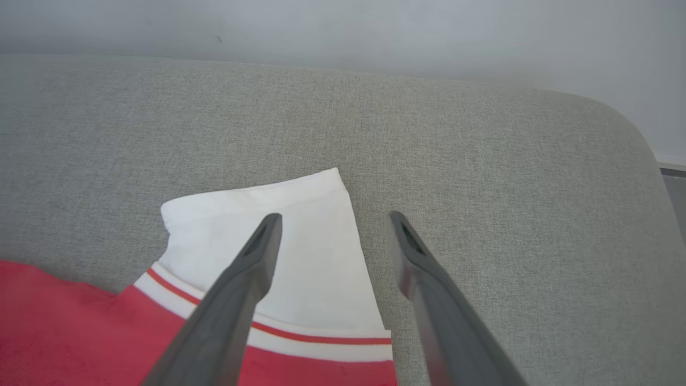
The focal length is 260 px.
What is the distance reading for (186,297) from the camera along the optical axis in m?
0.159

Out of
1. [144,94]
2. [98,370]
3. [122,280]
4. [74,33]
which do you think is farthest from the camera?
[74,33]

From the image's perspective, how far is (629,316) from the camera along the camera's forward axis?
179mm

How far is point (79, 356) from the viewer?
137 mm

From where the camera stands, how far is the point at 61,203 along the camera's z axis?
0.182 meters

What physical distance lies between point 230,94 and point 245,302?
0.210m

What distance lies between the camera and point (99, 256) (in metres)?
0.172

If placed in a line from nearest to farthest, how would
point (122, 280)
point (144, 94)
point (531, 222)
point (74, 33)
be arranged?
point (122, 280)
point (531, 222)
point (144, 94)
point (74, 33)

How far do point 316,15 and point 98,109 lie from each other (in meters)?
0.259

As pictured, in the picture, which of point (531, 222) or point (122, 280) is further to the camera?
point (531, 222)

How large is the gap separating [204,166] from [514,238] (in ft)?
0.776

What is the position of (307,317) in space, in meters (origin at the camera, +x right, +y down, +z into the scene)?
(-0.022, 0.066, 0.165)

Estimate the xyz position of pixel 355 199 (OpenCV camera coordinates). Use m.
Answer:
(0.009, -0.010, 0.193)

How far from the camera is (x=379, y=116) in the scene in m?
0.221

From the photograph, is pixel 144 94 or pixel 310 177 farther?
pixel 144 94

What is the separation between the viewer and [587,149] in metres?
0.227

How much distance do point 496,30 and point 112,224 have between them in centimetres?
44.2

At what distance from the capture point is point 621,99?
376mm

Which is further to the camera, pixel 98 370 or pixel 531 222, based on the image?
pixel 531 222

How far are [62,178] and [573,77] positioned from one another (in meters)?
0.588

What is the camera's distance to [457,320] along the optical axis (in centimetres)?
6.3

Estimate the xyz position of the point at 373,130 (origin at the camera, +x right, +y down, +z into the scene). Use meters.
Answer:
(0.025, -0.069, 0.216)

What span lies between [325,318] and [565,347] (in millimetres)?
162
